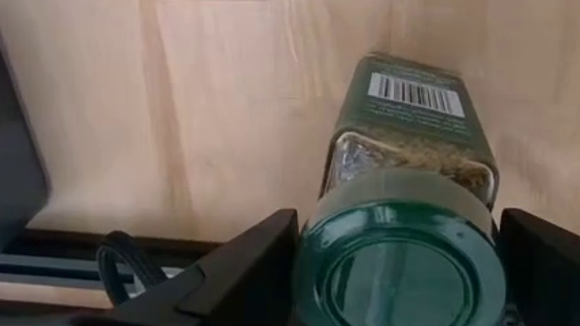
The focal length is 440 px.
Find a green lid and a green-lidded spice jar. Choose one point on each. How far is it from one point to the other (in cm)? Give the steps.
Green lid: at (328, 265), depth ≈ 8.6 cm
Green-lidded spice jar: at (397, 265), depth ≈ 8.5 cm
Difference across the image ≈ 1.3 cm
Depth difference = 8.6 - 8.5 = 0.1 cm
Straight-line distance = sqrt(difference across the image^2 + depth difference^2) = sqrt(1.3^2 + 0.1^2) = 1.3 cm
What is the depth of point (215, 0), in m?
0.169
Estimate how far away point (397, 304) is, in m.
0.088
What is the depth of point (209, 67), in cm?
18.2
